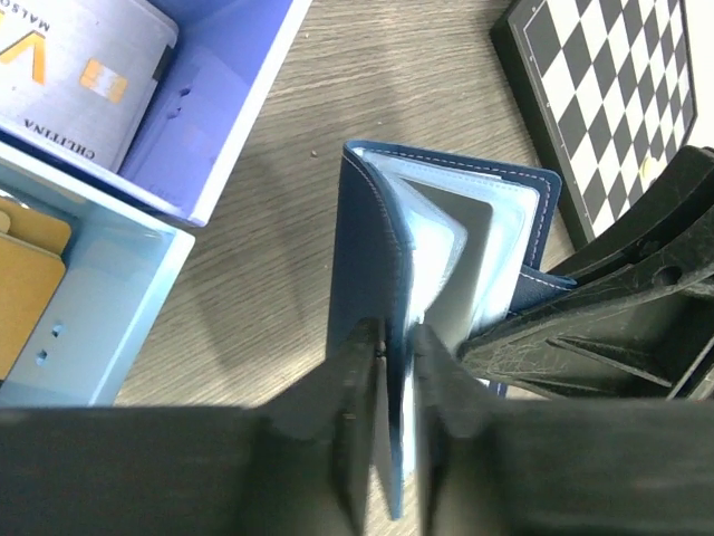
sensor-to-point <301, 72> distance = 21.2 centimetres
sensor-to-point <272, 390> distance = 22.3 centimetres
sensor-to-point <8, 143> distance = 9.6 centimetres
